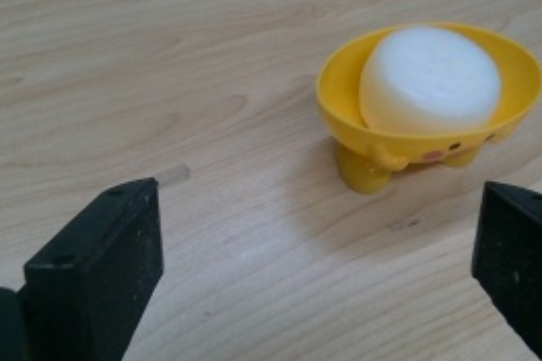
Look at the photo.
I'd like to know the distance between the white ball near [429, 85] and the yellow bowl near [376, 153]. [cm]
Roughly 3.9 centimetres.
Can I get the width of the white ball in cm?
About 6.5 centimetres, judging by the image.
